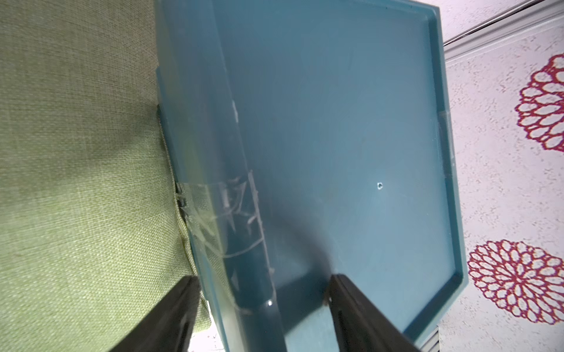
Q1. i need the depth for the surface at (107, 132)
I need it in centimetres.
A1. 14.2

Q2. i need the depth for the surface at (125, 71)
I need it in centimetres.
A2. 15.7

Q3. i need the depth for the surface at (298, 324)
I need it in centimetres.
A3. 8.2

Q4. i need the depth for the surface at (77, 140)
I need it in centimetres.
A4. 12.8

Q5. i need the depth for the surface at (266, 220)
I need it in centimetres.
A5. 7.4

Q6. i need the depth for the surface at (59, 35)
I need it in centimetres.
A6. 12.6

